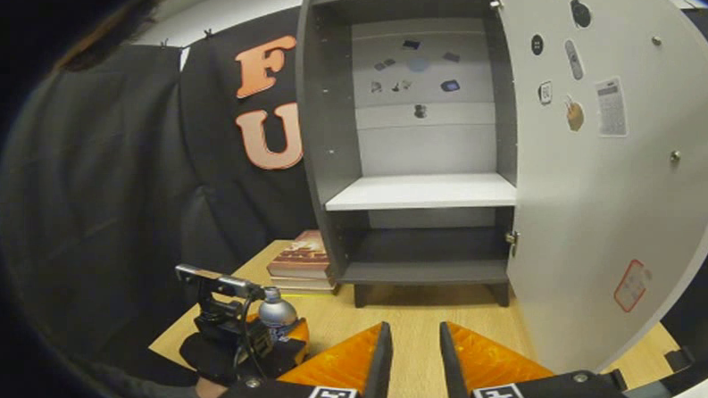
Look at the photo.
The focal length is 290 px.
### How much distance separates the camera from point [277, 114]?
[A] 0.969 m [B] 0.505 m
A

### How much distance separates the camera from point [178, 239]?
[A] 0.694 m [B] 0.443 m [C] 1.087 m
C

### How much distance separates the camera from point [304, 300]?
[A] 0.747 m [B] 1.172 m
A

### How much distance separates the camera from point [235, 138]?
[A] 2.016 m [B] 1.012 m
B

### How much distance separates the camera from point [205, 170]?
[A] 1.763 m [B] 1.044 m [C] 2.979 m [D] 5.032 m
B

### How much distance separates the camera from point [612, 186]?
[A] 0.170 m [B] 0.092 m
A

